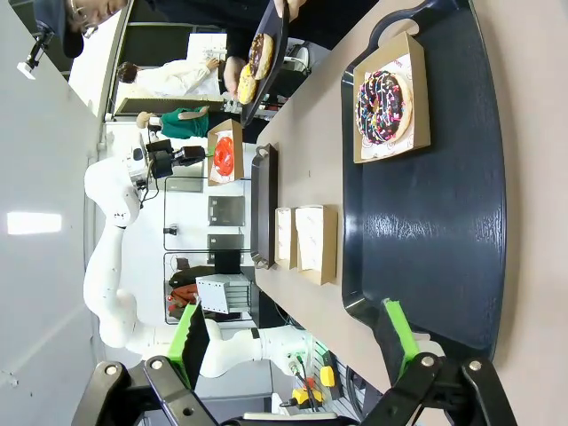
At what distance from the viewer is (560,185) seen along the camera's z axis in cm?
18.3

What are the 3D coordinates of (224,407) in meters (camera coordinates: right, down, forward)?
(-0.901, 2.828, 4.220)

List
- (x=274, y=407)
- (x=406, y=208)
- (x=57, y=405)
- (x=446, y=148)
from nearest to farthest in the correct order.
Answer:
(x=446, y=148)
(x=406, y=208)
(x=274, y=407)
(x=57, y=405)

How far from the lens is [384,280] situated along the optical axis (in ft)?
1.369

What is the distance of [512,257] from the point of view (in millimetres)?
230

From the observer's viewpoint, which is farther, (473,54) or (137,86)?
(137,86)

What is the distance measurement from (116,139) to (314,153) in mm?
4127

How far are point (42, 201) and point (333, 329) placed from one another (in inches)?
112.67

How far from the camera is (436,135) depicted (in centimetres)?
32.0

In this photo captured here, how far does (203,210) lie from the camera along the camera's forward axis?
4.218m

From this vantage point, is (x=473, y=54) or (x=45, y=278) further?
(x=45, y=278)

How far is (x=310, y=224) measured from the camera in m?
0.640

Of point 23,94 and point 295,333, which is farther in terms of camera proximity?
point 23,94

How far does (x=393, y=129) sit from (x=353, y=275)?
9.14 inches

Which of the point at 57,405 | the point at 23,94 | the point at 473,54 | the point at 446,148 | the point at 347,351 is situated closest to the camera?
the point at 473,54

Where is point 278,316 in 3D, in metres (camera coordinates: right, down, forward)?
(-0.040, 0.583, 1.890)

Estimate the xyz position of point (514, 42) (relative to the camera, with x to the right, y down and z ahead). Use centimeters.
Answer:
(20.9, -16.2, 20.5)

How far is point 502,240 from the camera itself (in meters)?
0.234

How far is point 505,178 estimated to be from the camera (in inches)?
9.31

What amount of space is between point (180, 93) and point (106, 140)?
2.345 meters

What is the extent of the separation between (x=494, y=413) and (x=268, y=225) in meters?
0.903

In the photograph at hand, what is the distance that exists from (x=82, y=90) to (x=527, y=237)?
4.669m

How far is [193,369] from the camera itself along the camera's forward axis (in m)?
0.113
